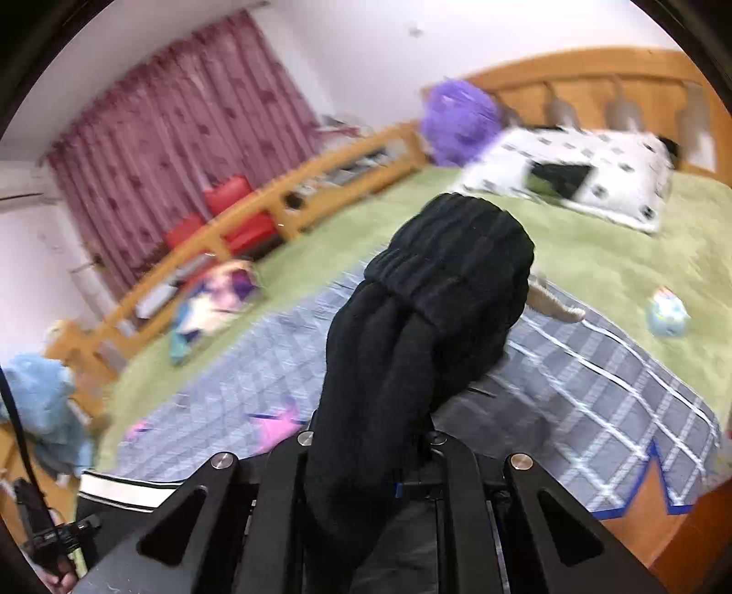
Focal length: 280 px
The distance between the camera and the pants at (x=430, y=311) comes out to 8 cm.
The distance from the spotted white pillow at (x=594, y=168) to the pants at (x=430, y=311) is 66 cm.
The distance between the lens and the spotted white pillow at (x=594, y=168) is 42 cm.
